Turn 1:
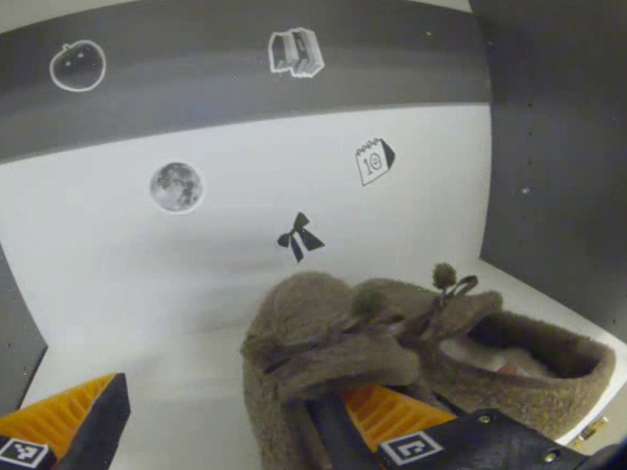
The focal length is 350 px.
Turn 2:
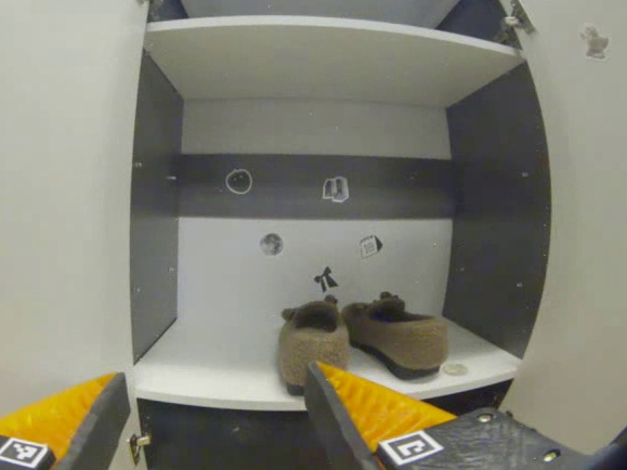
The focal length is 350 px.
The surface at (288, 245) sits 570 mm from the camera.
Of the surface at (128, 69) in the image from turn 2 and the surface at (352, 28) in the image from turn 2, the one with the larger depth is the surface at (352, 28) in the image from turn 2.
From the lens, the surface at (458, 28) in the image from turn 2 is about 480 mm away.
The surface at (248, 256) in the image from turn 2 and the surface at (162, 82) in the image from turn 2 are 340 mm apart.
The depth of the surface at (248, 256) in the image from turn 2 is 563 mm.
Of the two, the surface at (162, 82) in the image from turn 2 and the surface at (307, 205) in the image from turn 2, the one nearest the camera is the surface at (162, 82) in the image from turn 2.
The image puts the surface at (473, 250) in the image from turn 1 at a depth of 387 mm.
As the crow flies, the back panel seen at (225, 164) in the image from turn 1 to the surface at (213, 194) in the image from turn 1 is 27 mm.
